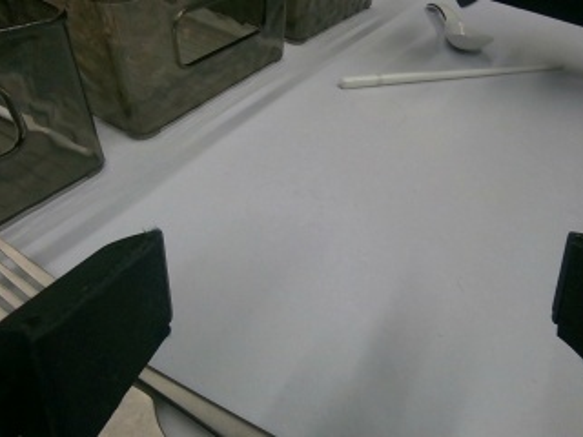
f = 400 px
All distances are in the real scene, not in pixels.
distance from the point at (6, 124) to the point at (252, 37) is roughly 15.6cm
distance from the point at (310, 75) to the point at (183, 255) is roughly 19.0cm
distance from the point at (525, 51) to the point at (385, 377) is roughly 38.6cm
